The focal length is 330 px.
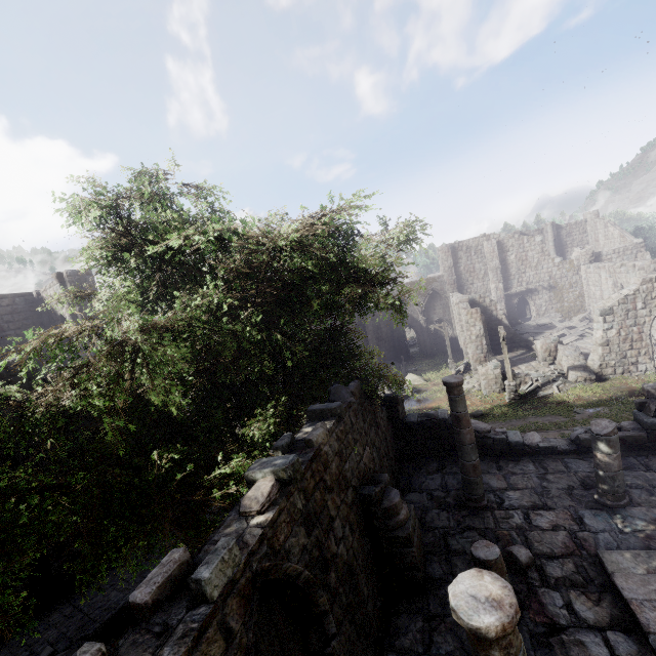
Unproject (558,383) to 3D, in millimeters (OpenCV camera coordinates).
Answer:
(14579, 3539, 20781)

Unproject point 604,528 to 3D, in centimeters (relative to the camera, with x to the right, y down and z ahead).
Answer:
(688, 499, 817)

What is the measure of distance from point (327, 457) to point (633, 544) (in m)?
7.60

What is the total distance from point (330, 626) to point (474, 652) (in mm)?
2683

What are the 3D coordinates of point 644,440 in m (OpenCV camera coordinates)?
(10.09, 3.58, 10.47)

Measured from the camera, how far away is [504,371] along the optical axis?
22688 millimetres

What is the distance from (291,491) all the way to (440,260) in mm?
44672

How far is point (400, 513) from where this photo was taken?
303 inches

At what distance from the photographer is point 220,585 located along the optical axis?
3.27 metres

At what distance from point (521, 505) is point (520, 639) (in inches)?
310

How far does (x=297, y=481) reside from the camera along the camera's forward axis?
16.6 ft

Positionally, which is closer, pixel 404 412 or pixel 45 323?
pixel 404 412

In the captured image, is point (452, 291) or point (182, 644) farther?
point (452, 291)

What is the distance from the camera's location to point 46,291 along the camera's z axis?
19.8 meters

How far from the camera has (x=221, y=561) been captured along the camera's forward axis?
336 centimetres

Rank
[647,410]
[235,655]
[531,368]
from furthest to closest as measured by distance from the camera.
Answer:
1. [531,368]
2. [647,410]
3. [235,655]

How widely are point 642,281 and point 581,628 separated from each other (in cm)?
2090

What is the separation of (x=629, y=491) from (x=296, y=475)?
998 centimetres

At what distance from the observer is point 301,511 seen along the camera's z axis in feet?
16.4

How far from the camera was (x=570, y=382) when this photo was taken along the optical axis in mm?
20797

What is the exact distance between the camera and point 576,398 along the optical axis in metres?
19.2

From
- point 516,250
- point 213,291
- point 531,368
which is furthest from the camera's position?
point 516,250

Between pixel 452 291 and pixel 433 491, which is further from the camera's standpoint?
pixel 452 291
